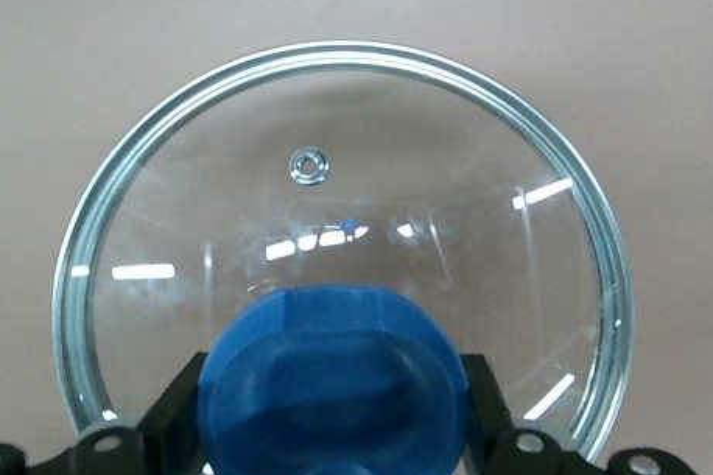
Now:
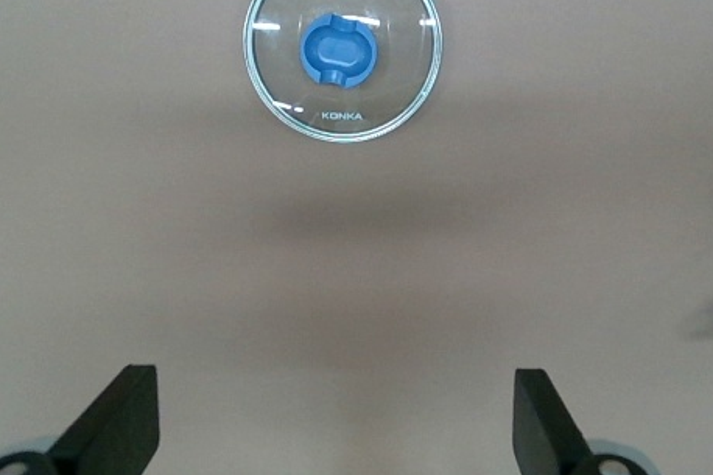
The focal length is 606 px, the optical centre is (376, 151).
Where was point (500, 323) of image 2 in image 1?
out of view
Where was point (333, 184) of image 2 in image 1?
out of view
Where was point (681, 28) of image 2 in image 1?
[677, 223]
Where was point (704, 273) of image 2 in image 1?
out of view
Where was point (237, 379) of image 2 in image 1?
out of view
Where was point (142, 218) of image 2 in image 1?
out of view
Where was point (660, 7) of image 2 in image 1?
[639, 197]
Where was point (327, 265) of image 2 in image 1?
out of view
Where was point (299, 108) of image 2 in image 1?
hidden
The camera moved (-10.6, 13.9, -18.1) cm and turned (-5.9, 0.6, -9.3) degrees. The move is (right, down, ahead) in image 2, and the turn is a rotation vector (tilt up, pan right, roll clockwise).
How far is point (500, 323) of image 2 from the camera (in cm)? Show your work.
In image 1: out of view, so can't triangulate
Estimated depth ≈ 60.3 cm
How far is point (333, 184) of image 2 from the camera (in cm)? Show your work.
In image 1: out of view, so can't triangulate
Estimated depth ≈ 56.3 cm
